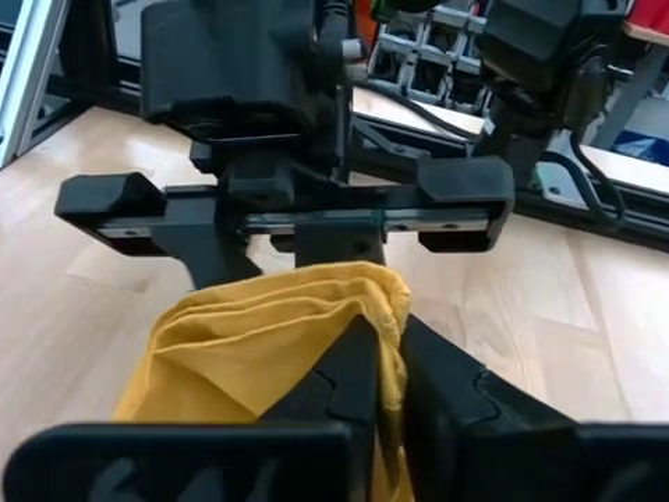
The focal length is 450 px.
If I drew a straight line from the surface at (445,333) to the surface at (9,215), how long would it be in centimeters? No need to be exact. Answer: ~27 centimetres
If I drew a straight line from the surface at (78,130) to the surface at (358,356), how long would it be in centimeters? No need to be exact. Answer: ~36 centimetres
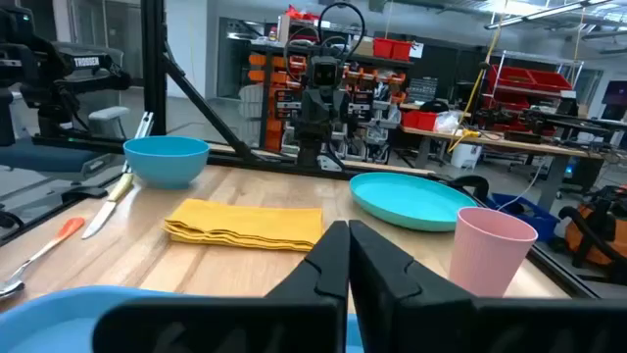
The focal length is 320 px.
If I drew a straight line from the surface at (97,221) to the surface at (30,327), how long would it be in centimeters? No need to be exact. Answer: ~20 centimetres
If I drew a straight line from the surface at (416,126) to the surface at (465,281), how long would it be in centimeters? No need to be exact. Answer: ~209 centimetres
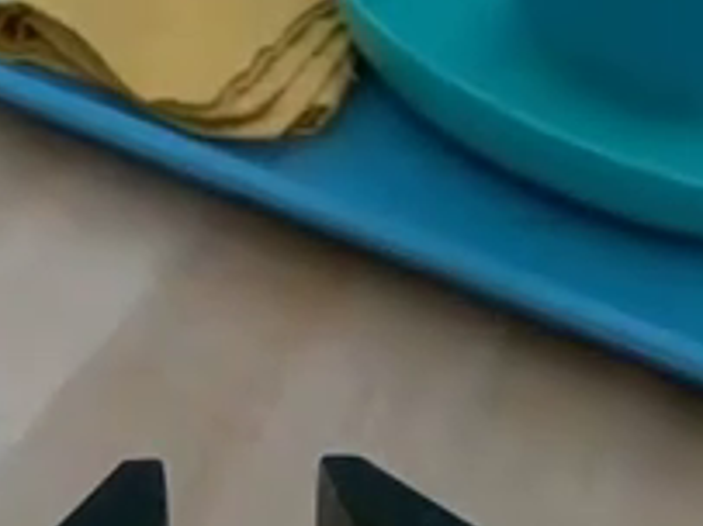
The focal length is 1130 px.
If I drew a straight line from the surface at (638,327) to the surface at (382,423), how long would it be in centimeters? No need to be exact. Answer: ~7 centimetres
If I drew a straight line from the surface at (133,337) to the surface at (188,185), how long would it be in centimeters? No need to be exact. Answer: ~7 centimetres
